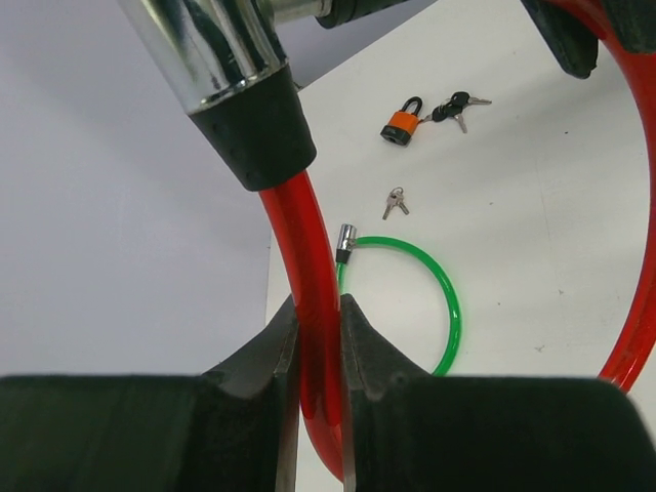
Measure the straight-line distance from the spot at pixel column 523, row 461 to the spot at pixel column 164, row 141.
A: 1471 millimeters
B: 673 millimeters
B
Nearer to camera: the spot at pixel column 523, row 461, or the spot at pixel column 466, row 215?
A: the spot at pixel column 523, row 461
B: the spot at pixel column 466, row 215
A
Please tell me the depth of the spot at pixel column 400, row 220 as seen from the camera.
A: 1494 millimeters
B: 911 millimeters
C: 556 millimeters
C
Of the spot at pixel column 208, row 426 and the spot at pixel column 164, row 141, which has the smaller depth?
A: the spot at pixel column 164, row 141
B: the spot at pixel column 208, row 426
B
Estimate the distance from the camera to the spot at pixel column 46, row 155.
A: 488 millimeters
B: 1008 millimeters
A
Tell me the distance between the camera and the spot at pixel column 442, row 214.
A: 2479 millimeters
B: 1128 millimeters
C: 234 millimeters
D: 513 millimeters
D
